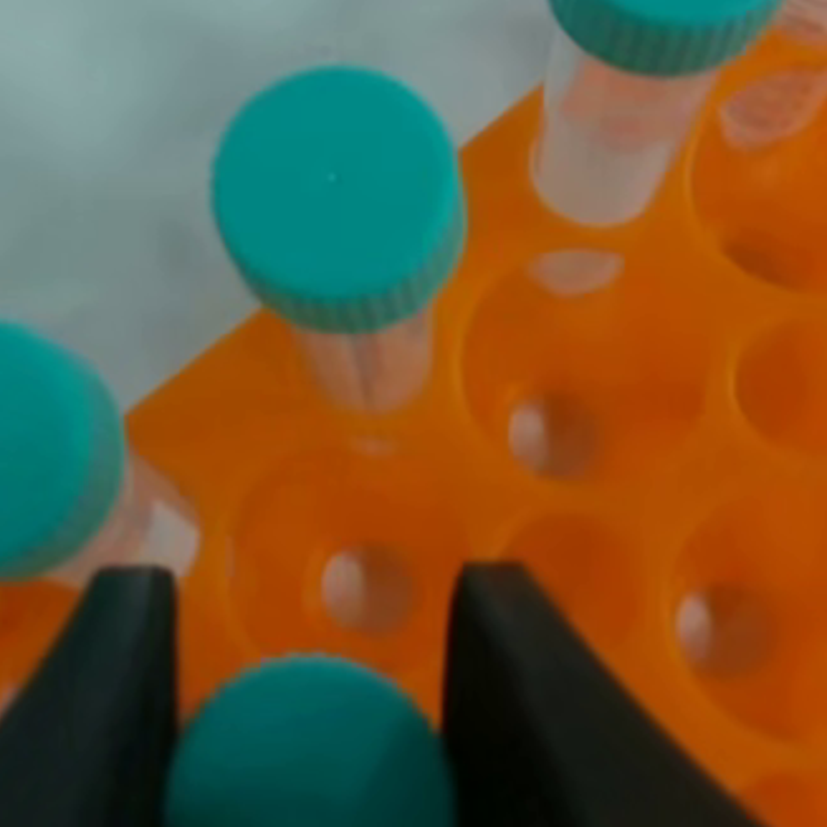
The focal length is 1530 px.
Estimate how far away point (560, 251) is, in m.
0.192
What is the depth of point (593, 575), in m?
0.185
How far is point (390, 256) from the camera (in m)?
0.122
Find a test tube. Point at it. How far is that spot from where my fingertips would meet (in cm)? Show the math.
Where the fingertips would meet: pixel (316, 676), depth ≈ 12.4 cm
Test tube: pixel (304, 795), depth ≈ 9.6 cm
Forward = object depth − fingertip depth = 9.6 − 12.4 = -2.8 cm
Right of the fingertips ≈ -0.2 cm
Down from the fingertips ≈ 0.0 cm
Straight-line distance = √(forward² + right² + down²) = √((-2.8)² + (-0.2)² + 0.0²) = 2.8 cm
